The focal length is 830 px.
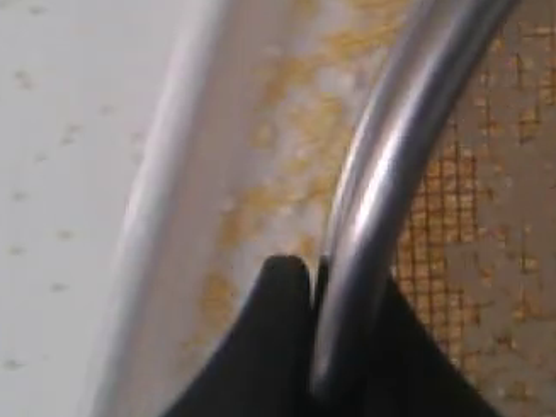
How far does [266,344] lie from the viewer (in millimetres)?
93

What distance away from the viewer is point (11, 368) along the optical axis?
7.14 inches

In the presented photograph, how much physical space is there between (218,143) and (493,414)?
0.10 metres

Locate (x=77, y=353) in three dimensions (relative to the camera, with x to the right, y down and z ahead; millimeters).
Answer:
(-41, 29, 181)

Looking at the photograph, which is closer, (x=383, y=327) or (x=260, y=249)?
(x=383, y=327)

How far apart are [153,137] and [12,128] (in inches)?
1.12

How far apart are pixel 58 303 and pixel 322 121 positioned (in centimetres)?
6.6

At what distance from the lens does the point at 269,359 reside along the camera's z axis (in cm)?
9.0

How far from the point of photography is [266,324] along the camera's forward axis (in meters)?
0.10

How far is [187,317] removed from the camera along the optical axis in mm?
180

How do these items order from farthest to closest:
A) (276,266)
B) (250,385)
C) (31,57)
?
1. (31,57)
2. (276,266)
3. (250,385)

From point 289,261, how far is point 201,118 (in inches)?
2.49

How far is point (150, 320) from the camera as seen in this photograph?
0.587 feet

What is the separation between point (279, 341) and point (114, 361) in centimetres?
9.4

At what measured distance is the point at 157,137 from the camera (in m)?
0.17

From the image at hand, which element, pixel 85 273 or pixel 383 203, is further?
pixel 85 273

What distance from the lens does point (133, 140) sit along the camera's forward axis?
17.5 centimetres

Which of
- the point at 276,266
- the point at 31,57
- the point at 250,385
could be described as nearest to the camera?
the point at 250,385

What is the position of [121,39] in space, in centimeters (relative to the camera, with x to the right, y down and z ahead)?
(-3.2, -3.4, 17.1)

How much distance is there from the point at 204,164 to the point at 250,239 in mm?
18

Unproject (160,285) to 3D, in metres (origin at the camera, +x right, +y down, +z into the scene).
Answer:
(-0.024, 0.015, 0.178)

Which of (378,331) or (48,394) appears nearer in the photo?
(378,331)

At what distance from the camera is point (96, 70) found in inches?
6.75
